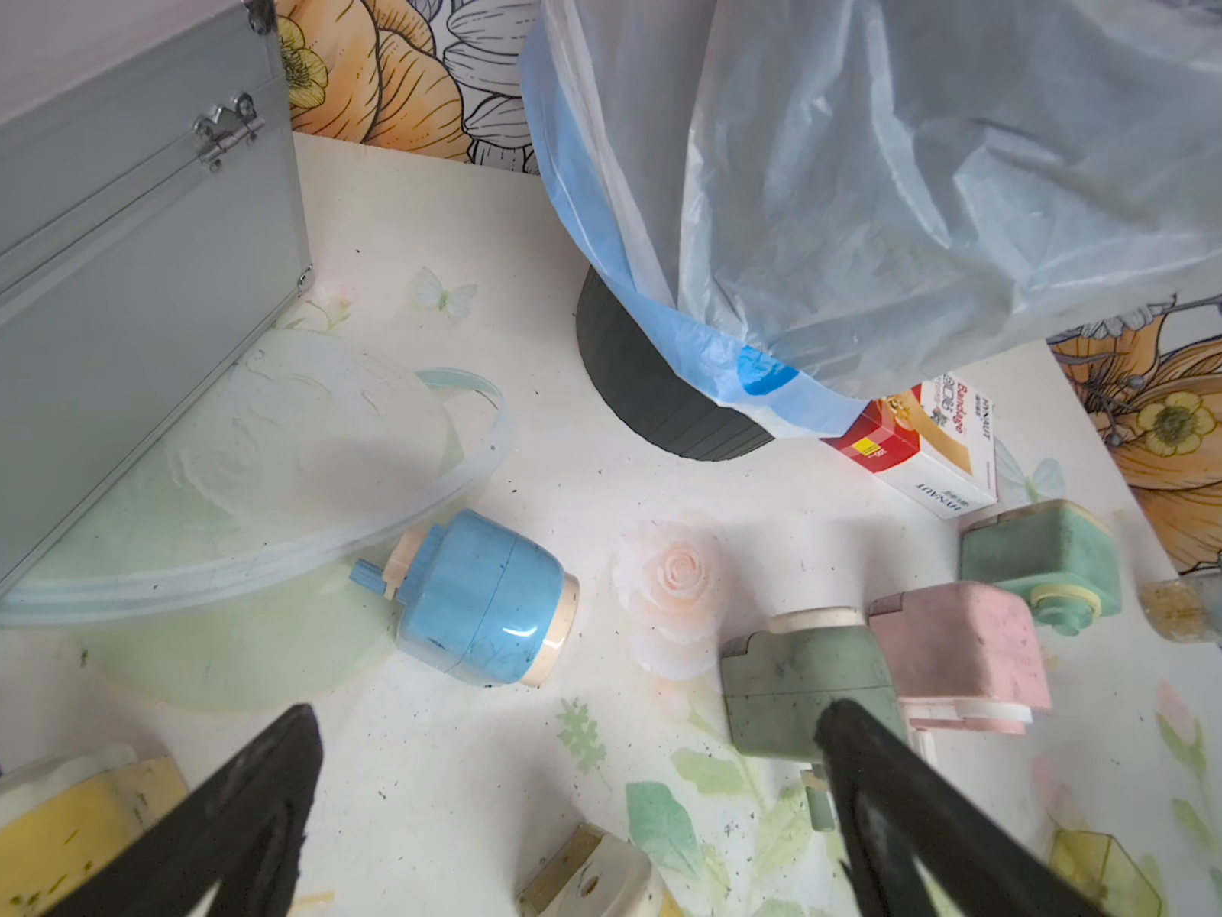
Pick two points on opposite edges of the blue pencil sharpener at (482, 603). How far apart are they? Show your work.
Physical span ≈ 7.9 cm
Edge pixels: (390, 557), (562, 643)
Apparent span = √((562 - 390)² + (643 - 557)²) = 192 px
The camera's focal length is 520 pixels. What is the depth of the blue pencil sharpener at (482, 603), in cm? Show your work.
Depth = focal length × physical span / apparent span = 520 × 7.9 / 192 = 21.4 cm
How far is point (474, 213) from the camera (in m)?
0.399
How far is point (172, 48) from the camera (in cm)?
17.2
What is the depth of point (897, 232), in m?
0.171
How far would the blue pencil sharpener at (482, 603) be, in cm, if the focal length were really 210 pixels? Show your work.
Depth = focal length × physical span / apparent span = 210 × 7.9 / 192 = 8.6 cm
